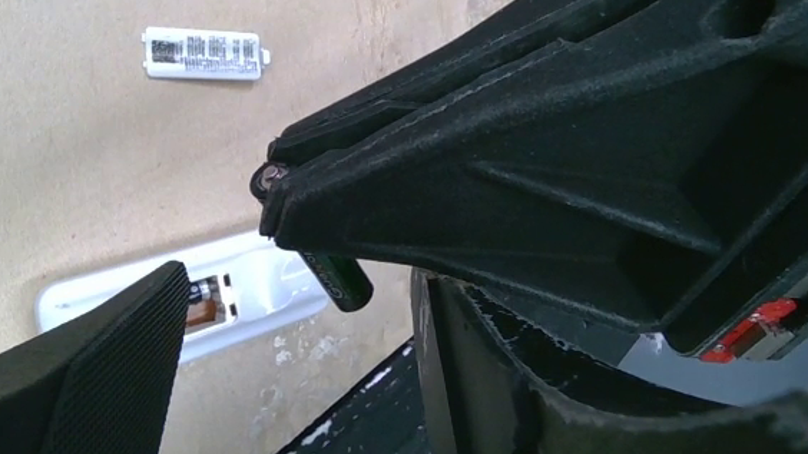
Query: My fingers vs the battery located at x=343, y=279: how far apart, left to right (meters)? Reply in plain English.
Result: Seen from the wrist camera, the battery located at x=343, y=279 is offset from the fingertips by 0.008 m to the right.
